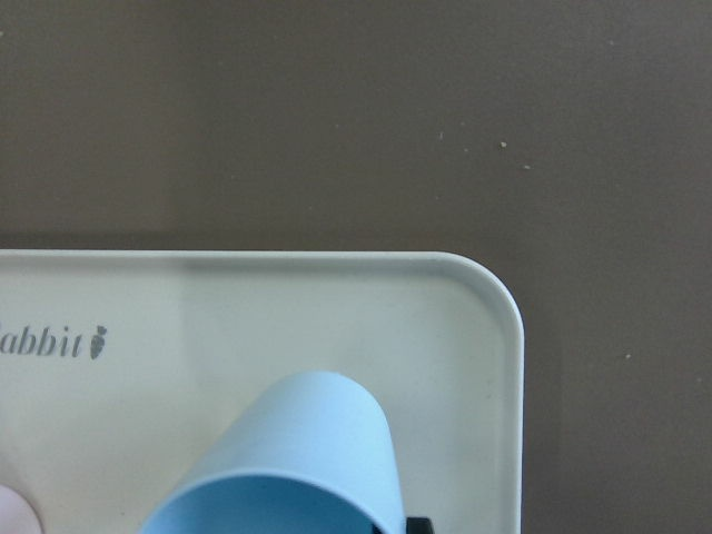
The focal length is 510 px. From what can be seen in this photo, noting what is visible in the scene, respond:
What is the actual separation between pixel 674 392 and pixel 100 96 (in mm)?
280

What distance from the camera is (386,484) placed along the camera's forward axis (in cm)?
16.4

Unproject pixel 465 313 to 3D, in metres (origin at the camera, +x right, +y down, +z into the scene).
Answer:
(0.045, 0.020, 0.213)

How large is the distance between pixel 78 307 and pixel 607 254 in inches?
9.42

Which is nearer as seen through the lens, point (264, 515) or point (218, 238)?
point (264, 515)

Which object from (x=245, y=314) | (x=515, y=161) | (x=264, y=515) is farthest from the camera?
(x=245, y=314)

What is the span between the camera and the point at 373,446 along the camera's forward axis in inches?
7.25

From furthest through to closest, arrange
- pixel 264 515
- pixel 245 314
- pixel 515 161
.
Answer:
pixel 245 314 → pixel 515 161 → pixel 264 515

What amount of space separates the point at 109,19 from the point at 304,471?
0.218 meters

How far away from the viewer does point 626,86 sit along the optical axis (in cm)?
19.8

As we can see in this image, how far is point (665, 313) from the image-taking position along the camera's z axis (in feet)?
0.660

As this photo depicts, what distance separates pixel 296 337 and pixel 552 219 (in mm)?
119

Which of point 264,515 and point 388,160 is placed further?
point 388,160

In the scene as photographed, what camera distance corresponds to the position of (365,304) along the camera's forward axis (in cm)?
22.2

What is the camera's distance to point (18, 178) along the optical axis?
0.252m

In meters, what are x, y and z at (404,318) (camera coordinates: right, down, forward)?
(0.020, 0.023, 0.219)

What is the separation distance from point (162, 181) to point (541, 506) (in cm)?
21.9

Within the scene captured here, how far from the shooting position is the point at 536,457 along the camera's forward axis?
0.214m

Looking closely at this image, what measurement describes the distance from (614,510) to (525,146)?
153mm

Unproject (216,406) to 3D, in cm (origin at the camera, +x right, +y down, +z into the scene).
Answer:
(-6.5, 6.5, 23.8)

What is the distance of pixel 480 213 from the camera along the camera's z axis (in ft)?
0.695

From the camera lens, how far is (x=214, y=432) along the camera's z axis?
9.43 inches

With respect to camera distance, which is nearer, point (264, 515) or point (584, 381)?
point (264, 515)
